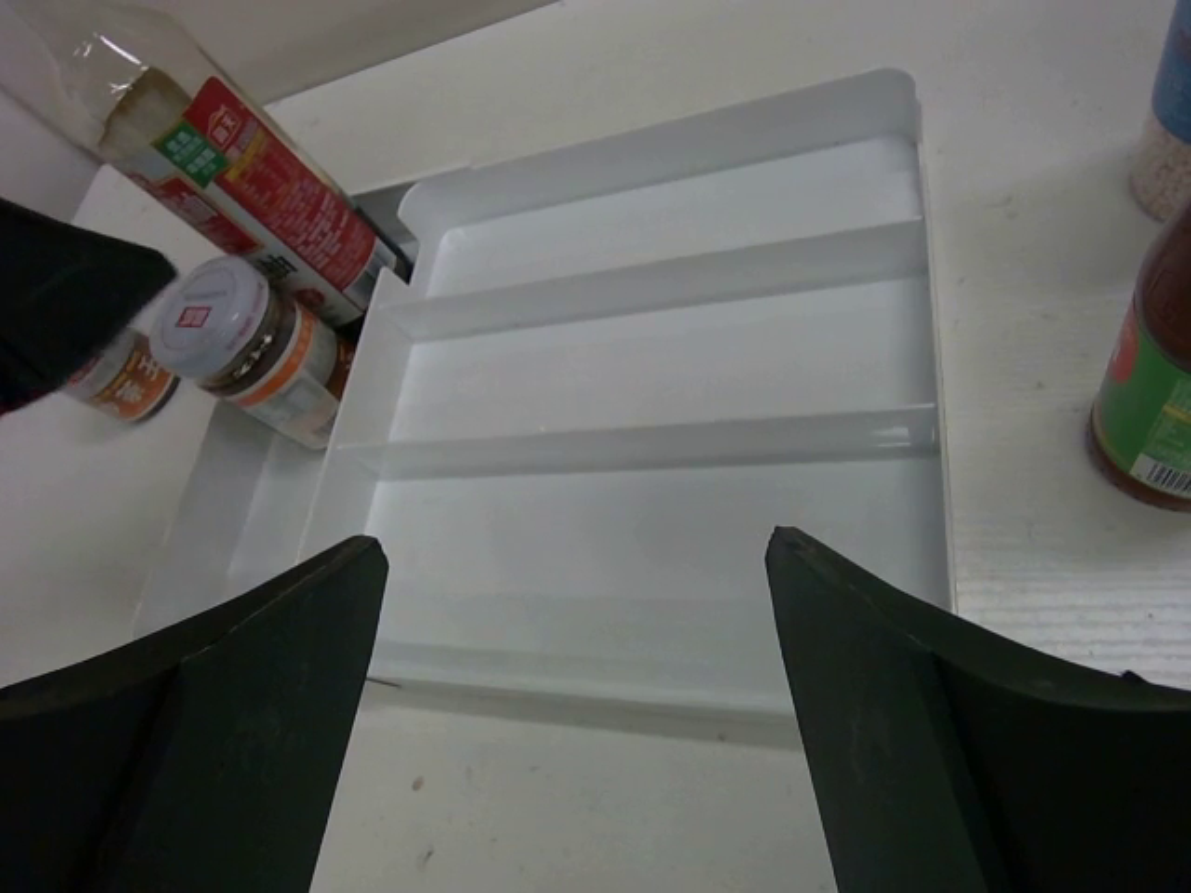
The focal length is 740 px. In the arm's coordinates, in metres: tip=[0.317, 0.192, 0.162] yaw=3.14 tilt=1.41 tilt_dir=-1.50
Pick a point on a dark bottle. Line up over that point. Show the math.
Dark bottle: pixel (1145, 373)
Spot straight below the gripper: (752, 683)
Error right in the picture ≈ 0.128 m
Error up in the picture ≈ 0.052 m
Picture right, in the arm's axes = (cos(yaw), sin(yaw)) = (cos(3.14), sin(3.14)) = (-1.000, 0.002)
Picture up, in the arm's axes = (-sin(yaw), cos(yaw)) = (-0.002, -1.000)
Move = error right × picture right + error up × picture up = 0.128 × (-1.000, 0.002) + 0.052 × (-0.002, -1.000) = (-0.128, -0.052) m
Target = tip + move = (0.317, 0.192) + (-0.128, -0.052) = (0.189, 0.140) m
Length of the move = √((-0.128)² + (-0.052)²) = 0.138 m
Already lined up (within 0.02 m)? 0.138 ≥ 0.02, so no
